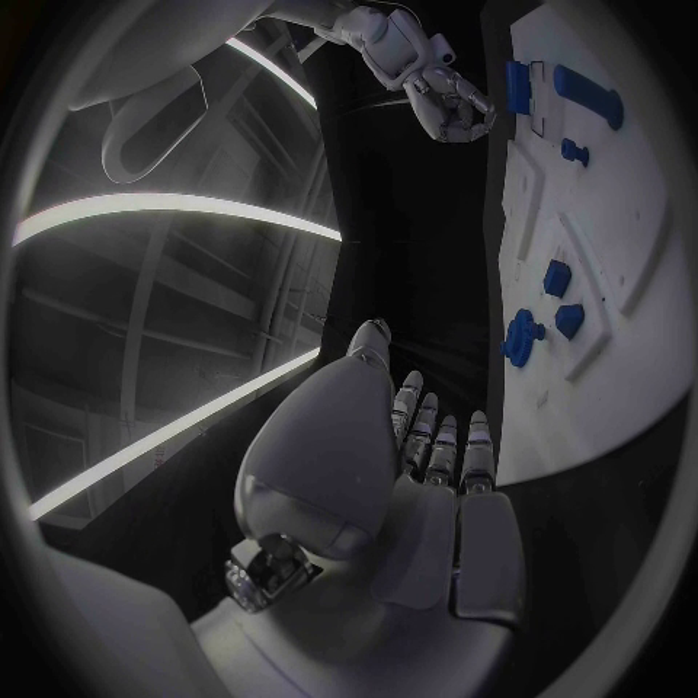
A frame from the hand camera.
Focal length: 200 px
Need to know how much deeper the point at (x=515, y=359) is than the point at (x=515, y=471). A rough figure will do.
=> approx. 3 cm
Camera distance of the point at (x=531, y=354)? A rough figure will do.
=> approx. 14 cm
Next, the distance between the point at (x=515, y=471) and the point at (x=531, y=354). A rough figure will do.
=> approx. 9 cm
